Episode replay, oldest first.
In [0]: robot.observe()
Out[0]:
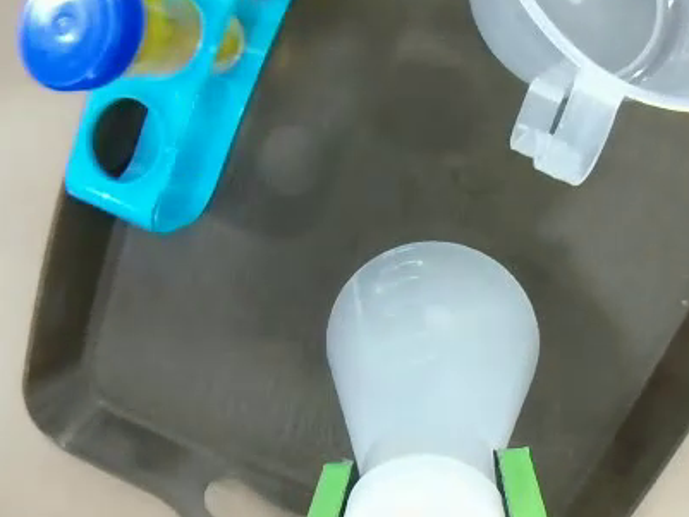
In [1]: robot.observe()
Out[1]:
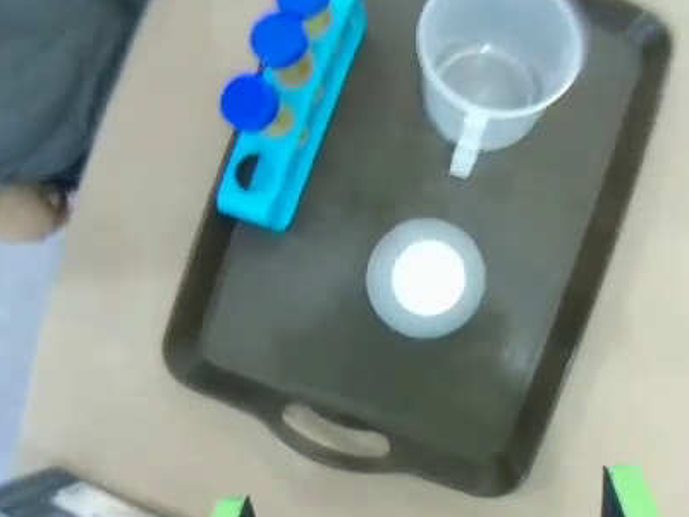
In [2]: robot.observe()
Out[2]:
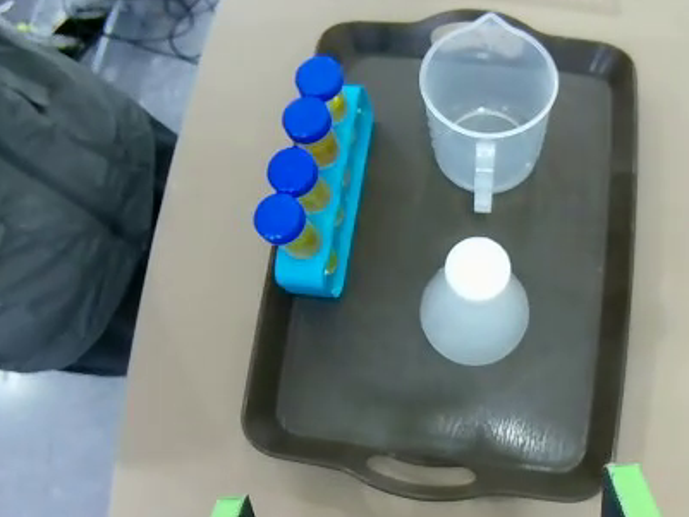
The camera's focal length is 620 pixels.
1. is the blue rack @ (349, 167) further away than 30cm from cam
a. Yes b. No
a. Yes
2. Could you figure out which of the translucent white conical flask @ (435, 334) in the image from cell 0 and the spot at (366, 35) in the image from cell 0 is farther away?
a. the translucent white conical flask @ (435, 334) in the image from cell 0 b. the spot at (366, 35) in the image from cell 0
b. the spot at (366, 35) in the image from cell 0
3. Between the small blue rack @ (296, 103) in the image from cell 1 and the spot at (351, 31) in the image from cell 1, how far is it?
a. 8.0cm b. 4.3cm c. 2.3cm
a. 8.0cm
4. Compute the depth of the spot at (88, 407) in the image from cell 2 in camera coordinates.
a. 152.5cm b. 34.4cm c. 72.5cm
a. 152.5cm
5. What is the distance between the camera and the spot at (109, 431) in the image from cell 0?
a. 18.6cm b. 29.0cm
b. 29.0cm
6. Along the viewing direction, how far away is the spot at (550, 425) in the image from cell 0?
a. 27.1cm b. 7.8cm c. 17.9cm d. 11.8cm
a. 27.1cm
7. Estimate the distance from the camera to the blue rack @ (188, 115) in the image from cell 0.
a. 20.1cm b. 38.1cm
a. 20.1cm
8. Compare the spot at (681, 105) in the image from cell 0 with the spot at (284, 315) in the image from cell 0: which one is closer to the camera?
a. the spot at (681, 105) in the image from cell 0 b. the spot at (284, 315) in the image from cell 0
a. the spot at (681, 105) in the image from cell 0
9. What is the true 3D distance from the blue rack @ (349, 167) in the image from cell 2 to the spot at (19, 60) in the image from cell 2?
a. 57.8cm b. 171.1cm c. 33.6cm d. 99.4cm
c. 33.6cm
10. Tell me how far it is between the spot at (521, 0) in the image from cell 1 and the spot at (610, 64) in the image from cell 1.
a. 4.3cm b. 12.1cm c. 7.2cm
b. 12.1cm
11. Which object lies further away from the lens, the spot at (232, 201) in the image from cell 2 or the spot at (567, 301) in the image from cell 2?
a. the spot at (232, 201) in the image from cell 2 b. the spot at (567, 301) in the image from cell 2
a. the spot at (232, 201) in the image from cell 2
